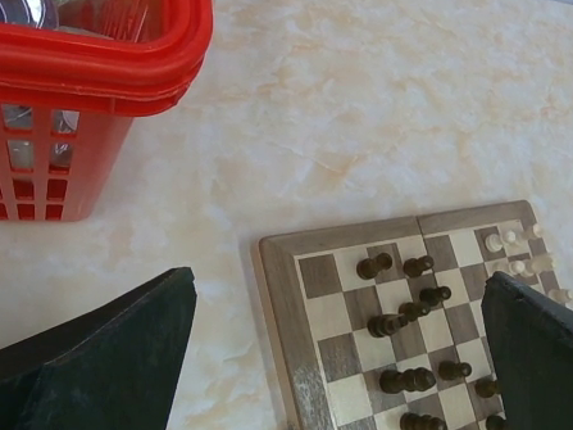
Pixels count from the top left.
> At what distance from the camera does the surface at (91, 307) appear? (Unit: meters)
roughly 0.345m
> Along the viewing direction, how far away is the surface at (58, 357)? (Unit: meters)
roughly 0.087m
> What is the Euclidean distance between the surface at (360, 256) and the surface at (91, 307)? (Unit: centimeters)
roughly 19.8cm
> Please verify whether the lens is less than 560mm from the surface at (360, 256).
yes
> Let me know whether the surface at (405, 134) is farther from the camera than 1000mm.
no
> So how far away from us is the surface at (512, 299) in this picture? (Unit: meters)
roughly 0.119m
